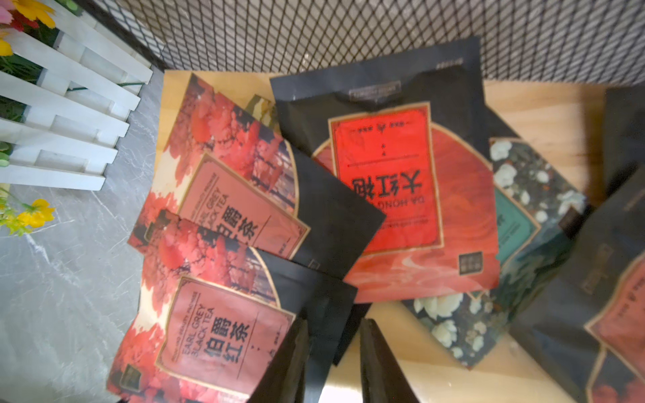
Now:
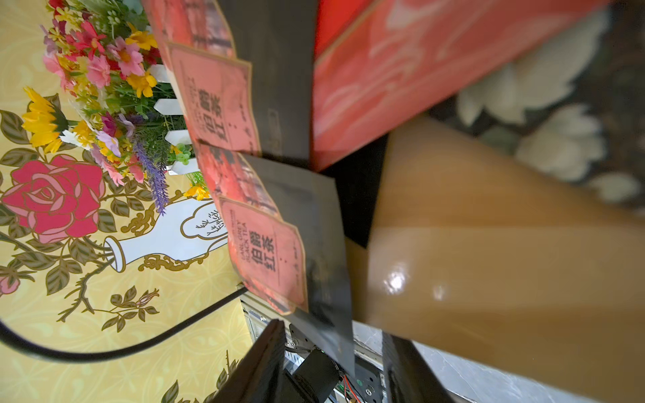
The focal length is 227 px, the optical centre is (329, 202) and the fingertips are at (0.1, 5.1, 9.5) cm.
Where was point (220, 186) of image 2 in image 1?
[192, 265]
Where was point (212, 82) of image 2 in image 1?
[255, 213]
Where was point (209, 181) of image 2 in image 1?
[174, 256]
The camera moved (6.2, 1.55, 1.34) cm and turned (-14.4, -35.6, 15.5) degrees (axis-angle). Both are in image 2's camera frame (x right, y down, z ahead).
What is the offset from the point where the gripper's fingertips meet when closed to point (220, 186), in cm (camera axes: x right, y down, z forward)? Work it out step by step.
Same point in image 1: (192, 265)
Lens distortion: small
Without the rotation = (192, 265) rotated by (14.4, 35.6, -15.5) degrees = (359, 212)
Disparity in x = 359 - 220 = 139 px
Pixels from centre = 359 - 329 = 30 px
Depth = (focal length × move right - pixels from centre × move ahead) / disparity = (227 × 6.2 - 30 × 1.34) / 139 = (1407.4 - 40.2) / 139 = 1367.2 / 139 = 9.8 cm
Right of the camera = (x - centre x) × depth / focal length = (220 - 329) × 9.8 / 227 = -4.7 cm
Down from the camera = (y - centre y) × depth / focal length = (186 - 202) × 9.8 / 227 = -0.7 cm
From the fingertips = (right, down, depth) - fingertips = (-4.7, -0.7, 9.8) - (0.1, 5.1, 9.5) = (-4.8, -5.8, 0.3) cm
Would closing now pinch that exact spot? no
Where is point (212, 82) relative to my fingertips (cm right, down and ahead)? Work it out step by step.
Same point in image 1: (255, 213)
Lens distortion: small
Without the rotation = (255, 213) rotated by (14.4, 35.6, -15.5) degrees = (397, 154)
Disparity in x = 397 - 212 = 185 px
Pixels from centre = 397 - 329 = 68 px
Depth = (focal length × move right - pixels from centre × move ahead) / disparity = (227 × 6.2 - 68 × 1.34) / 185 = (1407.4 - 91.12) / 185 = 1316.28 / 185 = 7.1 cm
Right of the camera ≈ -3.7 cm
Down from the camera ≈ -3.5 cm
From the fingertips = (right, down, depth) - fingertips = (-3.7, -3.5, 7.1) - (0.1, 5.1, 9.5) = (-3.8, -8.6, -2.4) cm
Would closing now pinch that exact spot? no
